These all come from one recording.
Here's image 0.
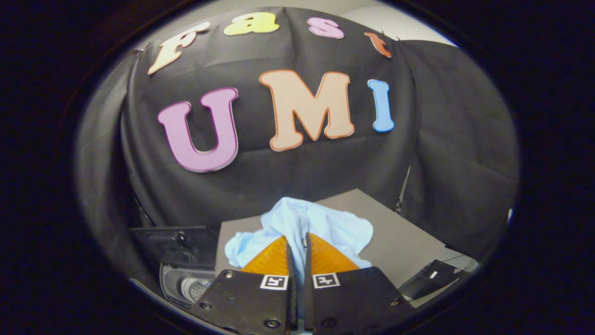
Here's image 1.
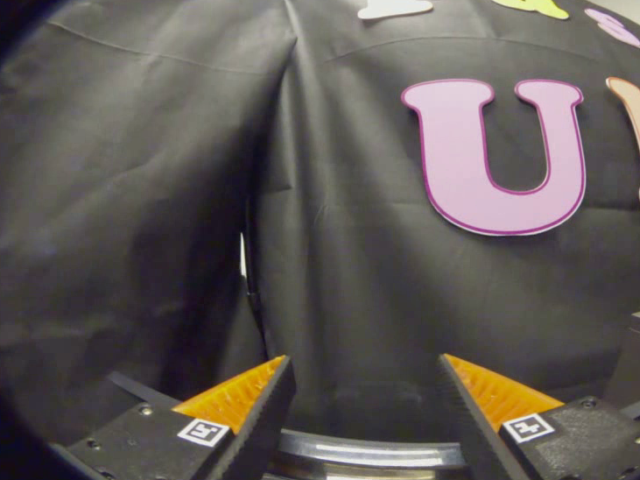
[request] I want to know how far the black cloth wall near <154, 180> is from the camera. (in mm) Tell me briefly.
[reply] Approximately 279 mm.
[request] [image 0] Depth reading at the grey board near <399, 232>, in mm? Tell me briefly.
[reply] Roughly 218 mm from the viewpoint.
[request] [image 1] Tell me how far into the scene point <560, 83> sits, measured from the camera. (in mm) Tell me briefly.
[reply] It's roughly 271 mm from the lens.
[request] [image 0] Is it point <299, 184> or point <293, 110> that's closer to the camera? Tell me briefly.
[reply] The closer one is point <293, 110>.
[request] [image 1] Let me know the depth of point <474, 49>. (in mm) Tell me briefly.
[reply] Looks like 339 mm.
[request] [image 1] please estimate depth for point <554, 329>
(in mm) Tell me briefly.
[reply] About 307 mm.
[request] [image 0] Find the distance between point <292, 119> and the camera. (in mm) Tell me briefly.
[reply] 441 mm or so.
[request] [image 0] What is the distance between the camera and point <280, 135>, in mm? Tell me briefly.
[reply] Roughly 457 mm.
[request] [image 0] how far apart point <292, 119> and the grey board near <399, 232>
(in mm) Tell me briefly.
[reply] Roughly 439 mm in a straight line.
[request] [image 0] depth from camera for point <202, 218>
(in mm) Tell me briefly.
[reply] Around 524 mm.
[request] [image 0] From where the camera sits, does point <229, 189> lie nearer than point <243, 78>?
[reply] Nope.
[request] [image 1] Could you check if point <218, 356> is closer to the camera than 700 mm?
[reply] Yep.
